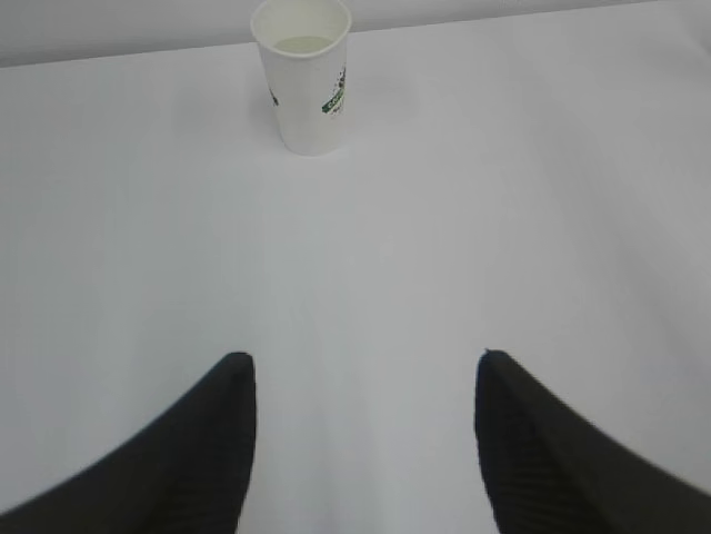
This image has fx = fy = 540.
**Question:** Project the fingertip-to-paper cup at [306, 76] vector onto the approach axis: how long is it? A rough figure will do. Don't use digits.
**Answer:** Thirty-four centimetres.

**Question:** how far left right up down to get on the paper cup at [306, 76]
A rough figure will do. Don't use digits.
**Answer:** Four centimetres to the left; five centimetres up.

